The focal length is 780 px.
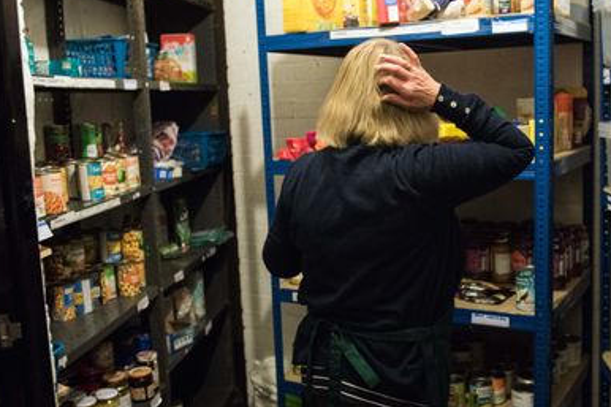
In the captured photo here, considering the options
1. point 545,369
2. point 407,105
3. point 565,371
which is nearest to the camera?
point 407,105

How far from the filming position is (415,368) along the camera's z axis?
6.82 feet

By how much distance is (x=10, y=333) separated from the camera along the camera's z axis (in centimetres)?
176

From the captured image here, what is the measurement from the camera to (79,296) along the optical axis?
290 cm

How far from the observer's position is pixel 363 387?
2104 mm

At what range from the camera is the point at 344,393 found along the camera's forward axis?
6.99 ft

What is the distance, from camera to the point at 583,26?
2786 mm

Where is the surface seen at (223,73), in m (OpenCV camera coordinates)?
(-0.39, -0.63, 3.86)

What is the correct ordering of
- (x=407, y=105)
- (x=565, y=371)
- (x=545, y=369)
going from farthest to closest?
(x=565, y=371) > (x=545, y=369) > (x=407, y=105)

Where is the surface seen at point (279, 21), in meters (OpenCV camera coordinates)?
(-0.12, -0.86, 3.73)

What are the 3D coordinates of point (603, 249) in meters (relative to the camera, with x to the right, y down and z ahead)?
(1.14, 0.17, 2.89)

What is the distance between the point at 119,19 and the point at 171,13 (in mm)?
244

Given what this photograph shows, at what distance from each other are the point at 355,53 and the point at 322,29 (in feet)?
2.17

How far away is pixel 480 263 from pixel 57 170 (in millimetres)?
1516

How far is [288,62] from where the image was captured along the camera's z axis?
146 inches

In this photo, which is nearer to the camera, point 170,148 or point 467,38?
point 467,38

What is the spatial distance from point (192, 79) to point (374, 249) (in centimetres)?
179

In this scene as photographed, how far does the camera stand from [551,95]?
2.40 metres

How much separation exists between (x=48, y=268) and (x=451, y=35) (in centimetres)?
165

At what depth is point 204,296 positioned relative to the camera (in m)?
4.00

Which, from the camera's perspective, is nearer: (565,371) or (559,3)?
(559,3)

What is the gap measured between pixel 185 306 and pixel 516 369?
1568mm

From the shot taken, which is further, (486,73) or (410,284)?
(486,73)
